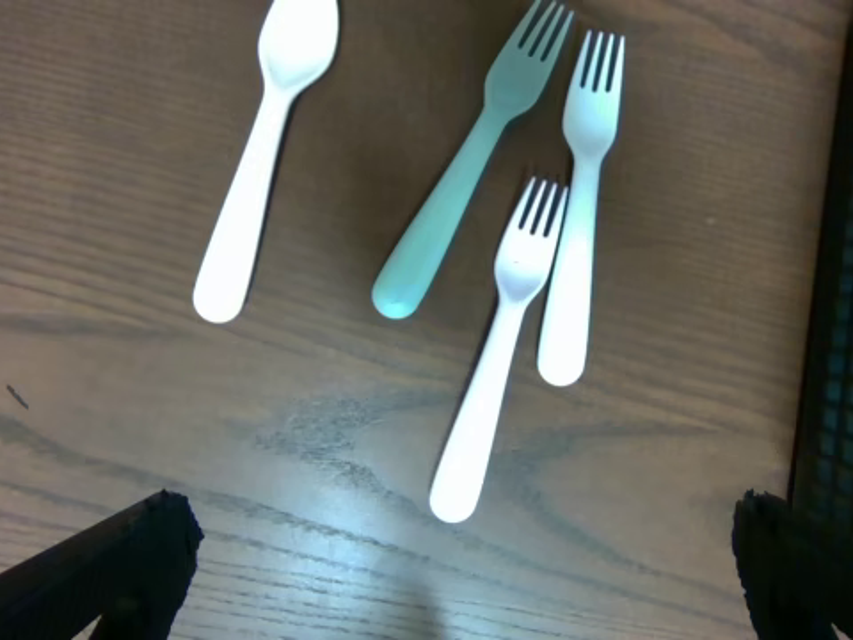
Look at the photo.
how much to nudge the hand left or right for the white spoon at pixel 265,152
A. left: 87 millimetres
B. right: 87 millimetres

A

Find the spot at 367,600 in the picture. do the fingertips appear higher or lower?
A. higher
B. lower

A

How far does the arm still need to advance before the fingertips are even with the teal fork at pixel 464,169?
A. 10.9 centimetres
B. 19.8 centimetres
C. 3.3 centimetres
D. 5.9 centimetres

B

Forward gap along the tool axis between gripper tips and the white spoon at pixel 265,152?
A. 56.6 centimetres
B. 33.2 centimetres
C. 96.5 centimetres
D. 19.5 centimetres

D

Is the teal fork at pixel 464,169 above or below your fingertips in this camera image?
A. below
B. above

B

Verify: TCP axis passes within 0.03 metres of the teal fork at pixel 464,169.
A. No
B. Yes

B

